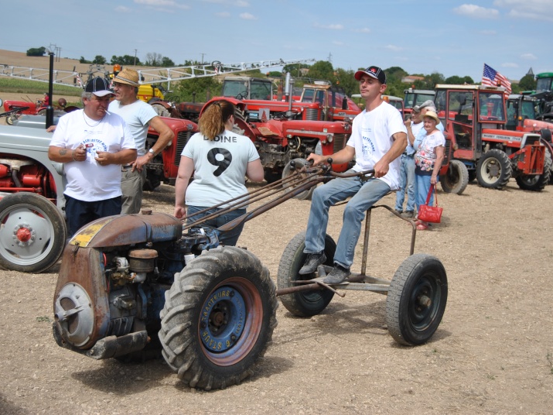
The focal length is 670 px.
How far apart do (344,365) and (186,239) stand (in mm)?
1524

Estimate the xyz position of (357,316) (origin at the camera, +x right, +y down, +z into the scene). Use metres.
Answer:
(0.77, 1.04, 6.43)

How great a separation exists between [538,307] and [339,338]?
2.61m

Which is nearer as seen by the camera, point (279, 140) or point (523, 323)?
point (523, 323)

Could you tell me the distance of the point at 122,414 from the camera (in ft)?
12.6

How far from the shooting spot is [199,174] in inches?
209

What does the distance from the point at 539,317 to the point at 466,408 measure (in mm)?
2710

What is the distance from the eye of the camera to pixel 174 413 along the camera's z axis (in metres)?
3.88

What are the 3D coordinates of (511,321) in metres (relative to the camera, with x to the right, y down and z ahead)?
(2.27, 1.10, 6.50)

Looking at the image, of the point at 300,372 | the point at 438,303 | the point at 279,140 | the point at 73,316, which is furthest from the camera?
the point at 279,140

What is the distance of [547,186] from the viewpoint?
20.8 m

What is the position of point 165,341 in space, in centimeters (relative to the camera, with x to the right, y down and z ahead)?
(-66, 80, 401)

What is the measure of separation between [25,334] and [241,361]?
72.2 inches

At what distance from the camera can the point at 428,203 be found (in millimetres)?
11021

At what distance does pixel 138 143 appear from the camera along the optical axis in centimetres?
660

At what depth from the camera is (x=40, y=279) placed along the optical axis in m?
6.84

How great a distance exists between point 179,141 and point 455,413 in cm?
842

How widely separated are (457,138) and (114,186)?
14.8 metres

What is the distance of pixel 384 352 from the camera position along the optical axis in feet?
17.7

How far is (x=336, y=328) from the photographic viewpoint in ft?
19.6

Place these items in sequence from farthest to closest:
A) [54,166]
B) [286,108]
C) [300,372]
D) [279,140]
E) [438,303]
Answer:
[286,108]
[279,140]
[54,166]
[438,303]
[300,372]

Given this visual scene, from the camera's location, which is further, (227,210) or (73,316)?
(227,210)

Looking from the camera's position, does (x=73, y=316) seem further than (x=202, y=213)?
No
